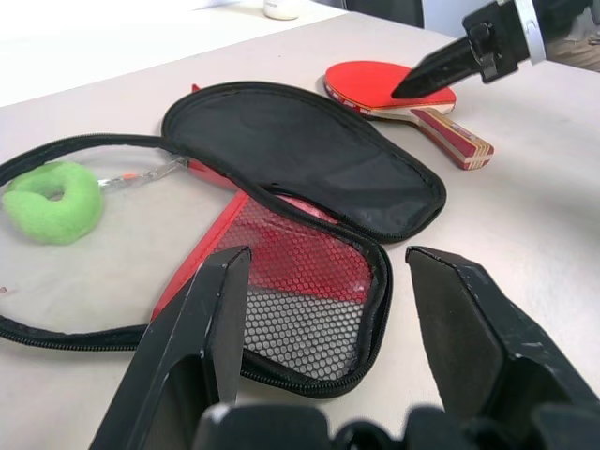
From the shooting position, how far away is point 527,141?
37.9cm

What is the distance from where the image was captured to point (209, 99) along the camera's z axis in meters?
0.374

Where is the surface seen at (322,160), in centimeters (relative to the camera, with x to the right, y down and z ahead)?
(1.9, -5.6, 31.5)

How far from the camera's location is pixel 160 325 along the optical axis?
66 millimetres

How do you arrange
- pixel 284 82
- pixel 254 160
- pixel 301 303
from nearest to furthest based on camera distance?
pixel 301 303
pixel 254 160
pixel 284 82

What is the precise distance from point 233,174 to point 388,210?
0.115 m

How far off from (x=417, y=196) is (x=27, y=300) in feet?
0.868

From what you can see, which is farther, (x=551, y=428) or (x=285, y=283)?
(x=285, y=283)

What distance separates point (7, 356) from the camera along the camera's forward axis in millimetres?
175

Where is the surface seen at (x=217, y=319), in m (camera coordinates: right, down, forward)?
(-0.015, 0.017, 0.067)

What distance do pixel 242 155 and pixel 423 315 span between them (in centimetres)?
23.8

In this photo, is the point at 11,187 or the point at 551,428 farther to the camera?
the point at 11,187

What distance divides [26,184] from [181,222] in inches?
4.15

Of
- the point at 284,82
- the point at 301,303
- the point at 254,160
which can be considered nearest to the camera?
the point at 301,303

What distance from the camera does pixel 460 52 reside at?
310 millimetres

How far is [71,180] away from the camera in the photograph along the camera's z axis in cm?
24.9

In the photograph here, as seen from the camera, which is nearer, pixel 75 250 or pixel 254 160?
pixel 75 250

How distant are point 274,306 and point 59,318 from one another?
0.113 meters

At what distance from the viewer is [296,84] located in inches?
17.48

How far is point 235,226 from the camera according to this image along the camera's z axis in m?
0.241

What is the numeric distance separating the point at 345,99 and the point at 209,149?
0.551ft

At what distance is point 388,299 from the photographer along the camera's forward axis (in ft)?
0.693

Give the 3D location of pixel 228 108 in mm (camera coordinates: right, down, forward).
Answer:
(-71, -118, 367)
